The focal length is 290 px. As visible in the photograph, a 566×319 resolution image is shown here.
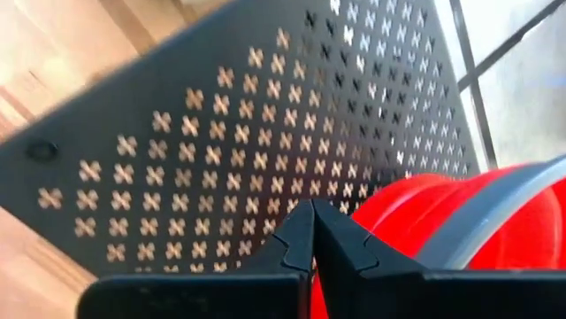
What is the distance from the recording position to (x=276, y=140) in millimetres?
137

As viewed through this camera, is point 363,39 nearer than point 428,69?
Yes

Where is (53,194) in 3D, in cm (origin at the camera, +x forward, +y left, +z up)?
(10.3, 8.6, -1.3)

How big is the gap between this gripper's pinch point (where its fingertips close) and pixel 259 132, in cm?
4.6

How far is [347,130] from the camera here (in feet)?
0.504

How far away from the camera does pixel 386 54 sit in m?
0.153

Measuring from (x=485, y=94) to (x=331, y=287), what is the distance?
7.340 ft

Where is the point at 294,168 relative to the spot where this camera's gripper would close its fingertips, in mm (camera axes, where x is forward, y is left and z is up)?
(35, 8, 14)

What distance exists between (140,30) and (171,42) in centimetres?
14.0

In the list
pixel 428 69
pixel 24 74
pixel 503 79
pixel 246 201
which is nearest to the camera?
pixel 246 201

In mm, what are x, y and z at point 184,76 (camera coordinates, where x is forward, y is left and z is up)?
(114, 42, 33)

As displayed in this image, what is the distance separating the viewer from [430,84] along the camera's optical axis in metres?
0.173

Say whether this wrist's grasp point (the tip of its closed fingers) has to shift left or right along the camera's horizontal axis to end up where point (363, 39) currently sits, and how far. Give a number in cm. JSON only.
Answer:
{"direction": "right", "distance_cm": 2.7}

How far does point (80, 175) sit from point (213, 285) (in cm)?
10.0

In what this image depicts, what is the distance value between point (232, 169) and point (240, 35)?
58 mm

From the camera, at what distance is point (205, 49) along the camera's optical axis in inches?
4.54

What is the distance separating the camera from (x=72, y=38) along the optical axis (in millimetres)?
202

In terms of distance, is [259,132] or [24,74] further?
[24,74]

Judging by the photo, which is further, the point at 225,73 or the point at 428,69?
the point at 428,69

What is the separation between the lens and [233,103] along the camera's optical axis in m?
0.125

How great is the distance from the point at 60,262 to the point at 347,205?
0.236 metres

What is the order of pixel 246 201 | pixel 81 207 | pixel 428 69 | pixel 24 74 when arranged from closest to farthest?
pixel 81 207 < pixel 246 201 < pixel 428 69 < pixel 24 74

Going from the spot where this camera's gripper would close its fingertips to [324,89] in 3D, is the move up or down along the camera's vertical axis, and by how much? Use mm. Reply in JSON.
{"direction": "up", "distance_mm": 53}

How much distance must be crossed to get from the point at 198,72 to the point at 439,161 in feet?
0.531

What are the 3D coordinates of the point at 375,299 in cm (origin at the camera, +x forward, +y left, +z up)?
(4.9, -1.5, -2.4)

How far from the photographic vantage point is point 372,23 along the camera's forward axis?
0.144 meters

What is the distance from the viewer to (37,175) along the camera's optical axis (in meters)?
0.100
